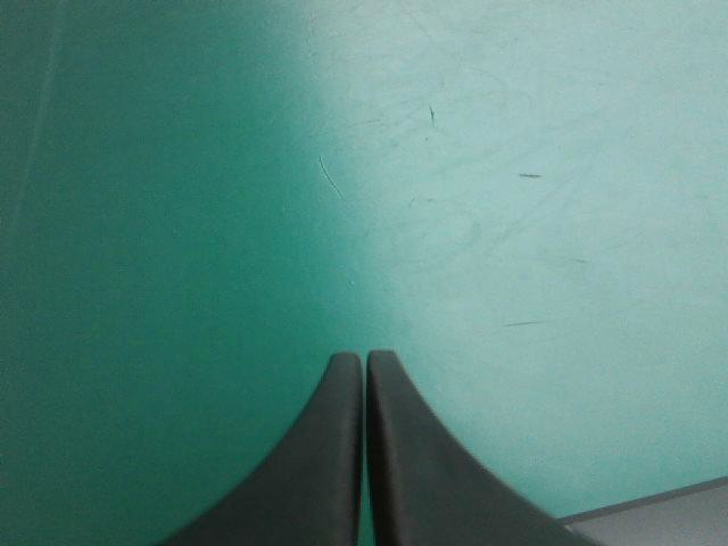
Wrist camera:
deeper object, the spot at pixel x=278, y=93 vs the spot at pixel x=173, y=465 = spot at pixel x=278, y=93
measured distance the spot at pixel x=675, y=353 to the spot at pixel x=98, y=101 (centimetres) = 24
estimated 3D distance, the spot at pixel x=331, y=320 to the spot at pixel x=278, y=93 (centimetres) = 10
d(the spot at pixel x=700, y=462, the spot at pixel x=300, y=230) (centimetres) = 16
